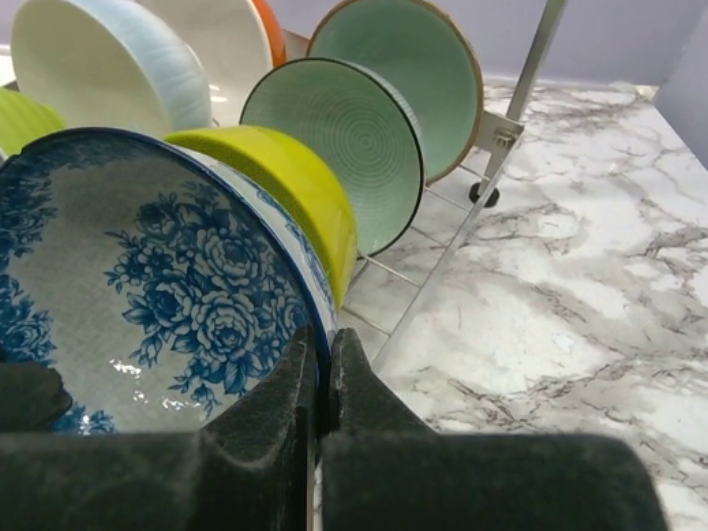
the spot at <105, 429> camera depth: 0.180 m
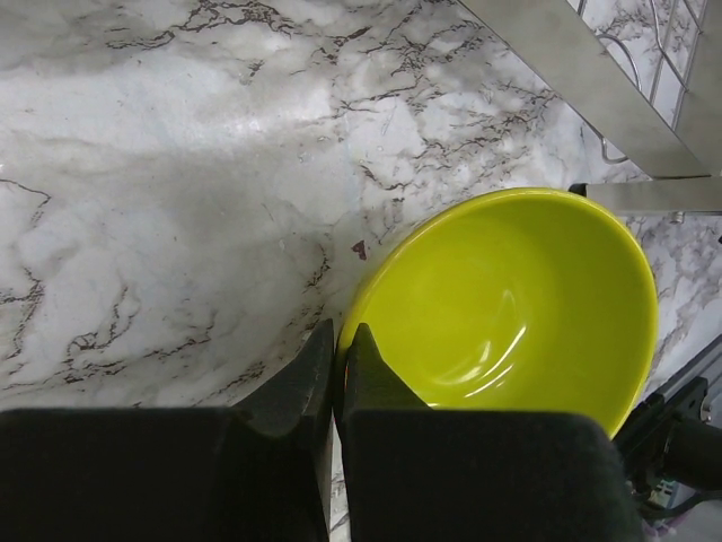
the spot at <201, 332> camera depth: 0.166 m
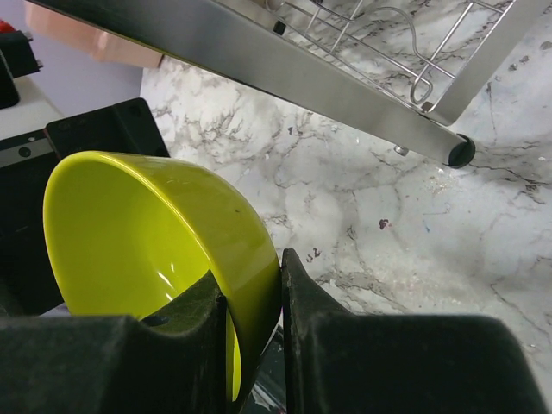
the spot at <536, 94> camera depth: 0.205 m
